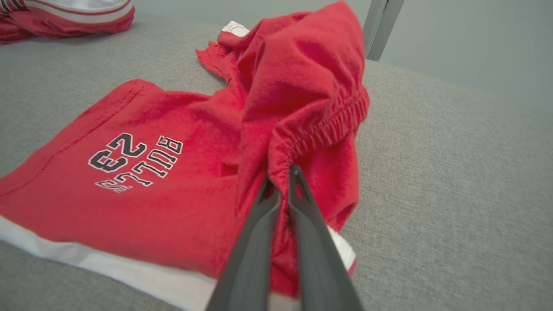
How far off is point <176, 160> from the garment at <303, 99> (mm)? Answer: Roughly 109 millimeters in a straight line.
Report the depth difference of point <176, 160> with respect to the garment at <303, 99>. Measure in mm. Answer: Point <176, 160> is 60 millimeters farther back.
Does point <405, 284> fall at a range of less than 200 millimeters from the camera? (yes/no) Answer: yes
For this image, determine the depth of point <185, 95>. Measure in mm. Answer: Close to 185 millimeters.
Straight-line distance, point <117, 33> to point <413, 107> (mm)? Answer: Approximately 412 millimeters.
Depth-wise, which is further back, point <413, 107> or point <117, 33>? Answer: Farther: point <117, 33>
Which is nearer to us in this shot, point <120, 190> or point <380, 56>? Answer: Going with point <120, 190>.
